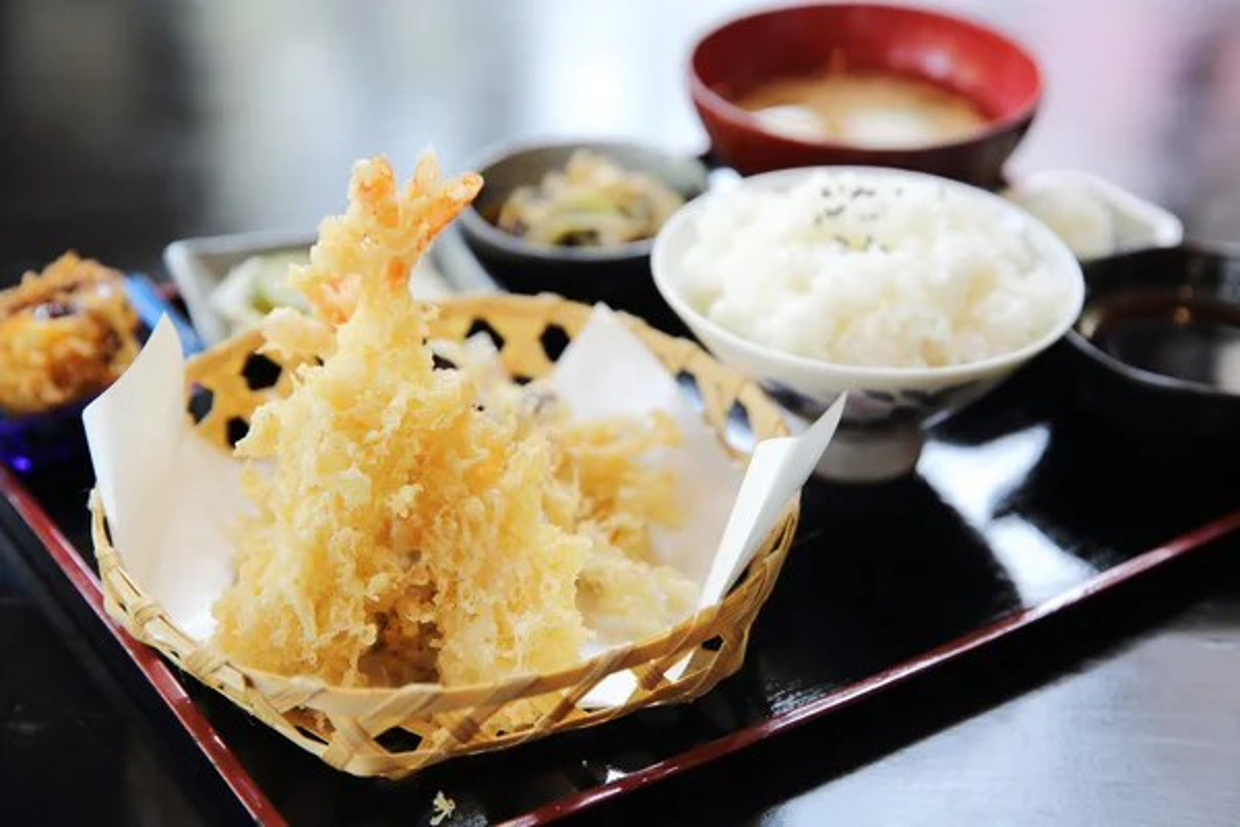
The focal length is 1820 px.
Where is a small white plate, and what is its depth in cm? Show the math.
Location: (238, 247)
Opposite edges: (168, 271), (478, 267)
Size in pixels = √((478 − 168)² + (271 − 267)²) = 310 px
Actual size ≈ 10.5 cm
Distance = focal length × actual size ÷ size in pixels = 1820 × 10.5 ÷ 310 = 61.6 cm
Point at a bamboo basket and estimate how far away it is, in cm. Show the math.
Location: (432, 706)
Opposite edges: (147, 644), (792, 507)
Size in pixels = √((792 − 147)² + (644 − 507)²) = 659 px
Actual size ≈ 15.3 cm
Distance = focal length × actual size ÷ size in pixels = 1820 × 15.3 ÷ 659 = 42.3 cm
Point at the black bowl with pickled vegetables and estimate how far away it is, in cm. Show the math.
Location: (579, 220)
Opposite edges: (461, 218), (703, 191)
Size in pixels = √((703 − 461)² + (218 − 191)²) = 244 px
Actual size ≈ 8.5 cm
Distance = focal length × actual size ÷ size in pixels = 1820 × 8.5 ÷ 244 = 63.4 cm
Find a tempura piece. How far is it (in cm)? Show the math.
Location: (393, 482)
Opposite edges: (360, 164), (418, 677)
Size in pixels = √((418 − 360)² + (677 − 164)²) = 516 px
Actual size ≈ 12.5 cm
Distance = focal length × actual size ÷ size in pixels = 1820 × 12.5 ÷ 516 = 44.1 cm
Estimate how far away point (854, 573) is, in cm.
51.2
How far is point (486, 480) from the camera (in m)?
0.45
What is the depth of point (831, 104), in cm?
71.6
